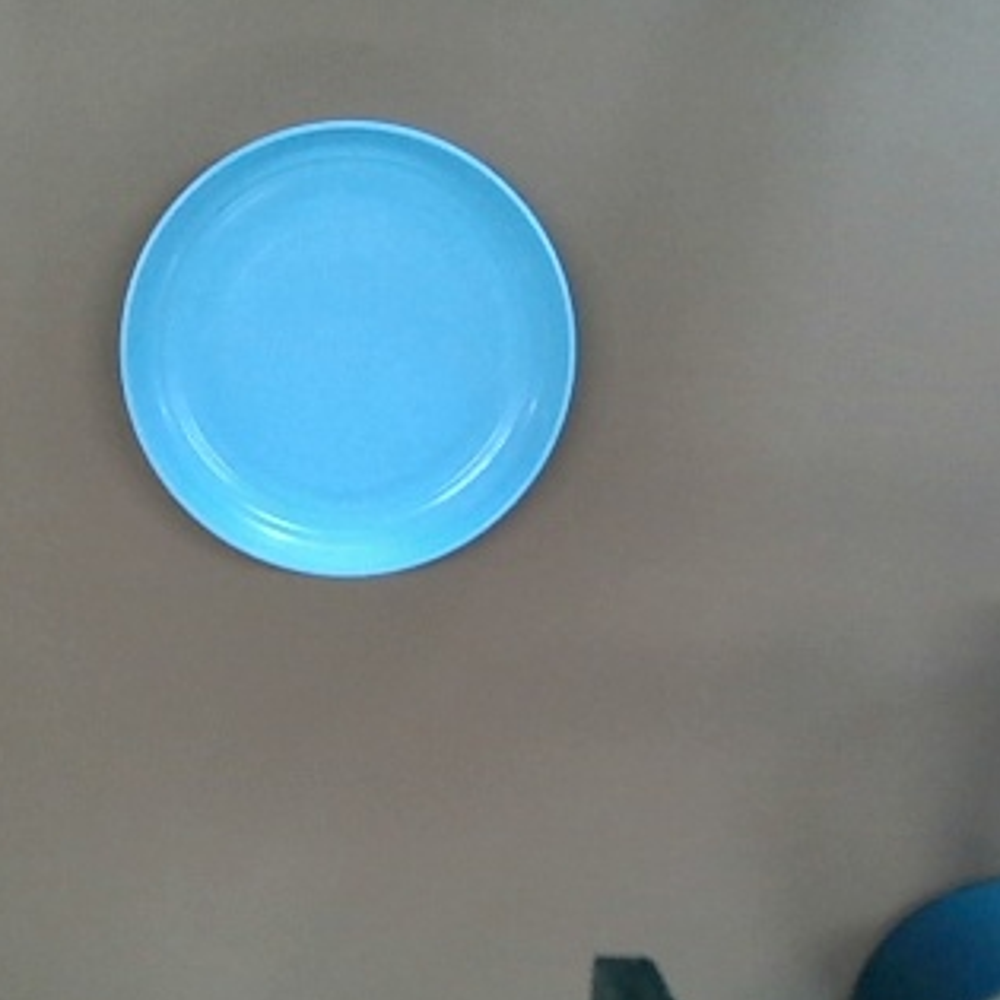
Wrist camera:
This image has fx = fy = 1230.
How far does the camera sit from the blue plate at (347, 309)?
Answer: From the lens, the blue plate at (347, 309) is about 21.6 inches away.
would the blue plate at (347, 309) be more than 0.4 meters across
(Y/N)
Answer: N.
